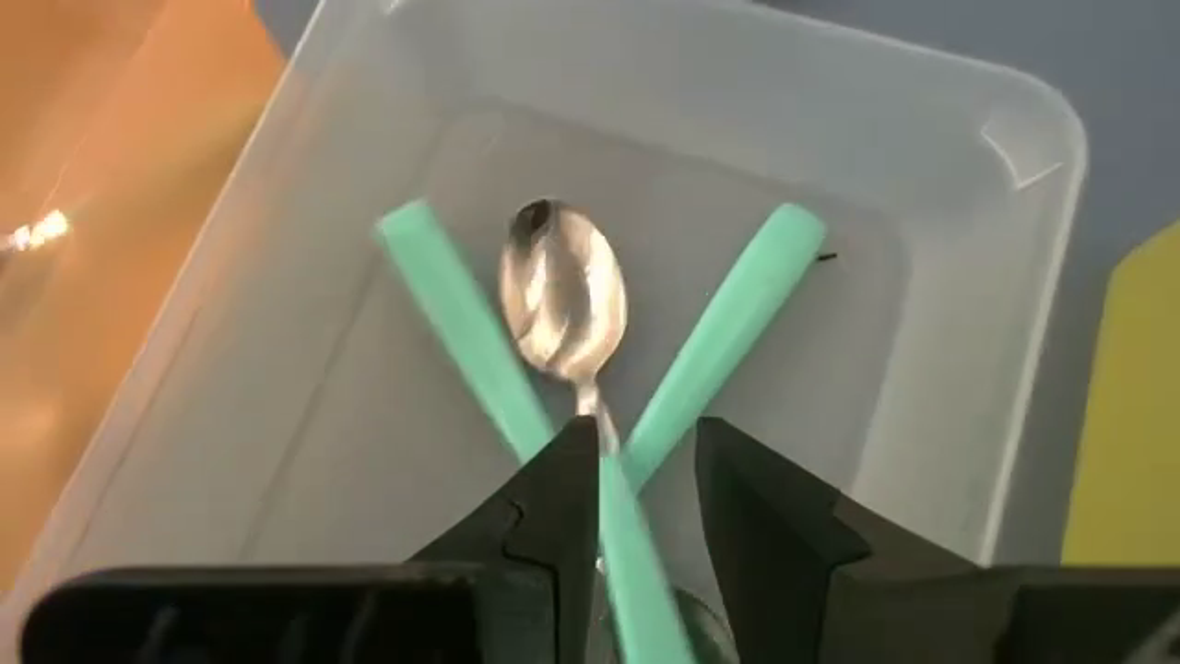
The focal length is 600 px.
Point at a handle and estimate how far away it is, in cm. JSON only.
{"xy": [777, 259], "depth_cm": 18.2}
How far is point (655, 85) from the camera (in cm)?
21.7
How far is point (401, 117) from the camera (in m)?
0.222
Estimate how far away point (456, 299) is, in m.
0.180
